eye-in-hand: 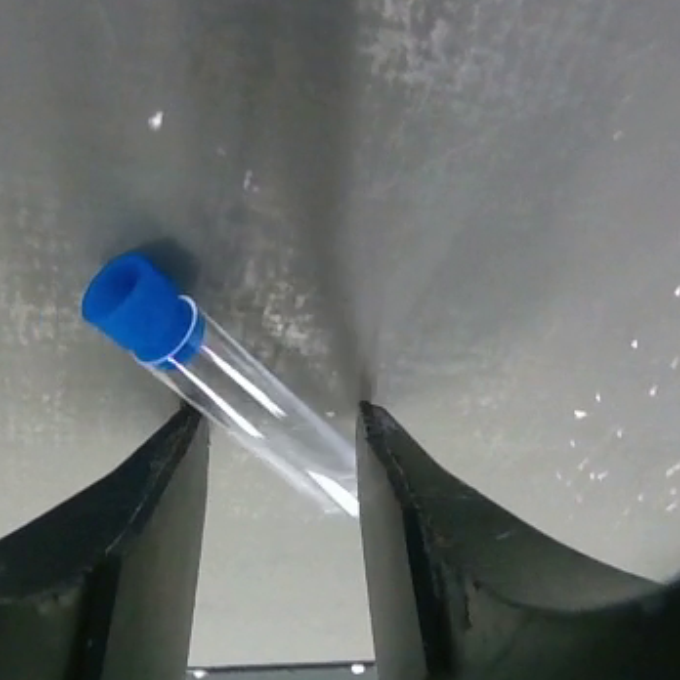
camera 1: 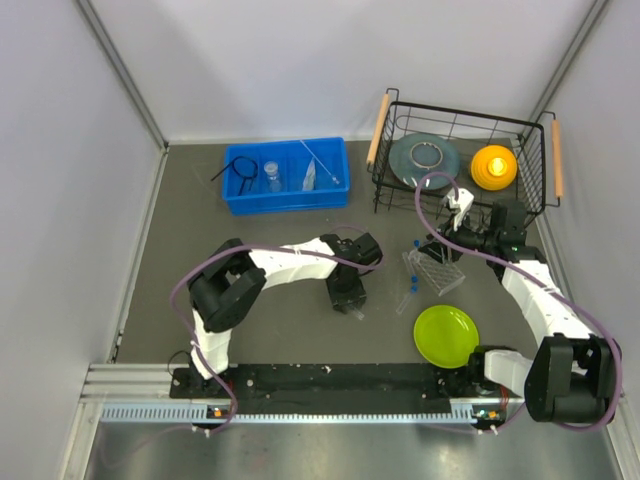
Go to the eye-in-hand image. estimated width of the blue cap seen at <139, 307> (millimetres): 12
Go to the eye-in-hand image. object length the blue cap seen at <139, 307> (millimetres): 20
